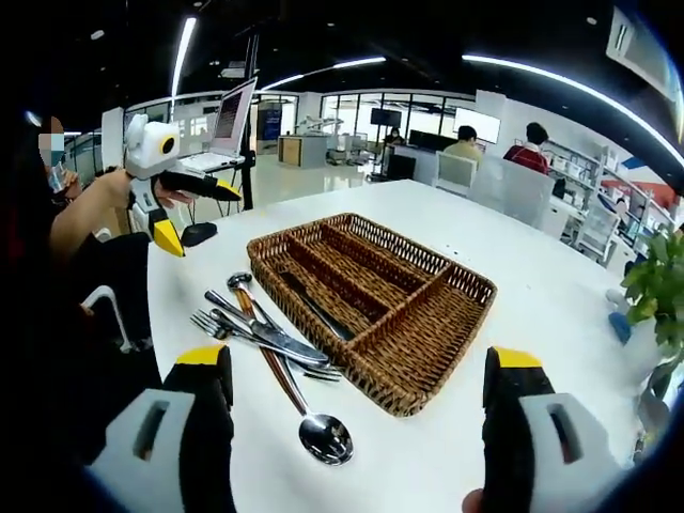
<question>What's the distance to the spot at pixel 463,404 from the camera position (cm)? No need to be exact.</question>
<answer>19cm</answer>
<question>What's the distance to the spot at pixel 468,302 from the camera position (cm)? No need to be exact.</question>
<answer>34cm</answer>
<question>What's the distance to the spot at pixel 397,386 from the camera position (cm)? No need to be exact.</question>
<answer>17cm</answer>
